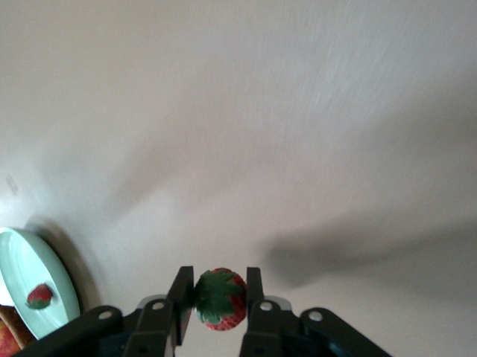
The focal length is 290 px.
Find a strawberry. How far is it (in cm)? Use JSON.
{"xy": [220, 299], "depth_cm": 14.0}
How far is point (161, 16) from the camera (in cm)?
19.4
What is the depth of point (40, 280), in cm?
45.4
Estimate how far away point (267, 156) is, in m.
0.18
